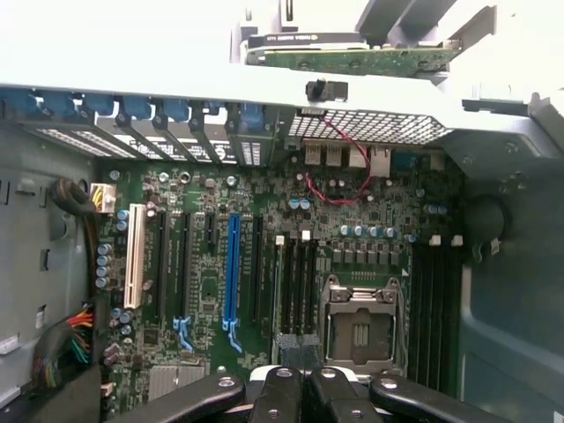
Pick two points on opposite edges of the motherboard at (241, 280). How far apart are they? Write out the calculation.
Actual span ≈ 27.6 cm
Endpoints: (100, 290), (410, 269)
Span in the image = √((410 − 100)² + (290 − 269)²) = 311 px
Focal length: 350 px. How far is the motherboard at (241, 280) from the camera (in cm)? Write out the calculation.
Distance from the camera = focal length × actual span ÷ span in the image = 350 × 27.6 ÷ 311 = 31.1 cm
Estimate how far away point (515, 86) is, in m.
0.186
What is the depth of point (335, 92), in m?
0.161
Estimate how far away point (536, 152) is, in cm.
19.3
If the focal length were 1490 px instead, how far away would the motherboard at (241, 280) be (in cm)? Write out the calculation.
Distance from the camera = focal length × actual span ÷ span in the image = 1490 × 27.6 ÷ 311 = 132.2 cm
